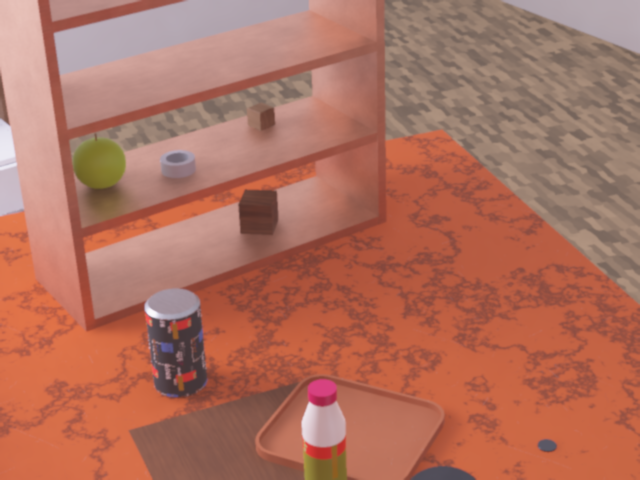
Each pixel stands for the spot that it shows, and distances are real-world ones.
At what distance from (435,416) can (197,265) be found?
0.466 metres

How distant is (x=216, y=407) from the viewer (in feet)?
5.120

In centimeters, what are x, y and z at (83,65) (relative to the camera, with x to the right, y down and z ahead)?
(-81.3, -60.0, 443.5)

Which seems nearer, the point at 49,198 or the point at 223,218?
the point at 49,198

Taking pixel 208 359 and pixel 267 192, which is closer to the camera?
pixel 208 359

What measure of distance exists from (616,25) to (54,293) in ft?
10.466

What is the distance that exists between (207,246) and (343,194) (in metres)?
0.250

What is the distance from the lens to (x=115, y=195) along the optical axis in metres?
1.722

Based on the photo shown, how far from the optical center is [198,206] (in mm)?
2012

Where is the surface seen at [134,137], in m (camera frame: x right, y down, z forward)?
(-0.577, -0.319, 4.016)

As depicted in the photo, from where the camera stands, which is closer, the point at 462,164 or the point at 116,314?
the point at 116,314

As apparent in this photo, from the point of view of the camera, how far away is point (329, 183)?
79.90 inches

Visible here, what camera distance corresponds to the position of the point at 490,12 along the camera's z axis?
4883mm

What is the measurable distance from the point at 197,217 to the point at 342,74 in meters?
0.307

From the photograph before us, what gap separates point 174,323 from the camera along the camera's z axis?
1521 millimetres

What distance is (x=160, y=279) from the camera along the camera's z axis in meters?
1.798

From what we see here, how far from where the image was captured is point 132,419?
60.87 inches
